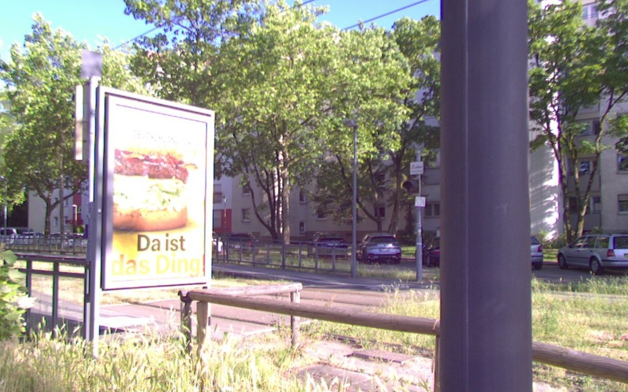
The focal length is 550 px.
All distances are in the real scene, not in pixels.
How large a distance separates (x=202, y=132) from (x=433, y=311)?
4.81 m

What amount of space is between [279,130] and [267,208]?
61.9ft

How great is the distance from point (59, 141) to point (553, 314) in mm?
31512

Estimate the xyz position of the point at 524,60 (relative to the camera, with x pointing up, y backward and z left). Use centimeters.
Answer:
(46, -200, -73)

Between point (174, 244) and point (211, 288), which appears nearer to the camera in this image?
point (211, 288)

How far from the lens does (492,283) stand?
14.1 m

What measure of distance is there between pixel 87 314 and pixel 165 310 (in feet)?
4.65

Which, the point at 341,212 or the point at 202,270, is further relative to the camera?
the point at 341,212

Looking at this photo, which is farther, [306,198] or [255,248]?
[306,198]

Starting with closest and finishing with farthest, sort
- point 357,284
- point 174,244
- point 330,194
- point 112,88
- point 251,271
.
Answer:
point 112,88, point 174,244, point 357,284, point 251,271, point 330,194

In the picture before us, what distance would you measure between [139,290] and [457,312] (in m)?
5.17

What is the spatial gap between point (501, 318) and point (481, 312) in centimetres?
131

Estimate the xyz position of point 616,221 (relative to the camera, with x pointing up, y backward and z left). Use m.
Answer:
(-1.79, -39.33, -20.90)

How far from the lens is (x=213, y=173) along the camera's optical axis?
20.8ft

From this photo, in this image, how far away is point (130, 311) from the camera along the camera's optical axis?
30.4ft

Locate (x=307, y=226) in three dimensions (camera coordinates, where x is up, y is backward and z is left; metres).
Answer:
(-2.91, -53.59, 0.67)

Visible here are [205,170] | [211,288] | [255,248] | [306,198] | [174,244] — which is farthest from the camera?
[306,198]

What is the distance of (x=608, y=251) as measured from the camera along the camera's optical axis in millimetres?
19658

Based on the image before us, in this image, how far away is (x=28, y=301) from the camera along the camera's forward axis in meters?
5.20

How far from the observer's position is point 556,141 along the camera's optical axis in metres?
34.1

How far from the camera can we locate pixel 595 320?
856 cm

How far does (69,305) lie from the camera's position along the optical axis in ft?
32.6

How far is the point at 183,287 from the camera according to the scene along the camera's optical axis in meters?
5.82
